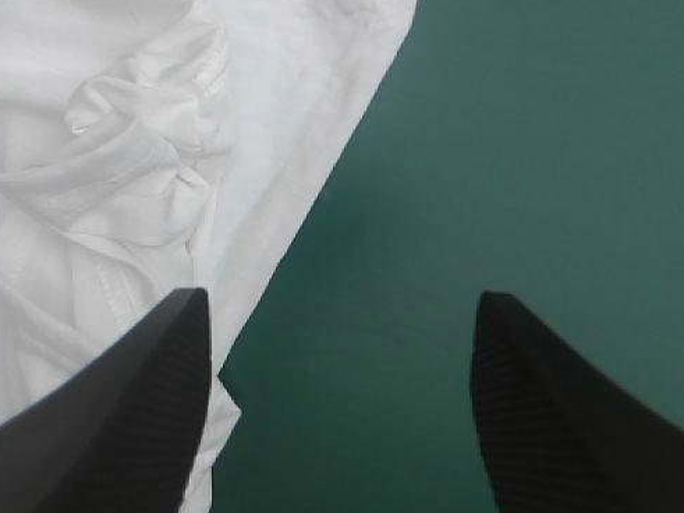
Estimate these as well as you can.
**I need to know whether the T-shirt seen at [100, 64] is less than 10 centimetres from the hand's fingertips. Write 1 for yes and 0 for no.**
0

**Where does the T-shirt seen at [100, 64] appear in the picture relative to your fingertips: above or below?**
above

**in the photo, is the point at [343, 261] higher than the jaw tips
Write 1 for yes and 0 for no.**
1

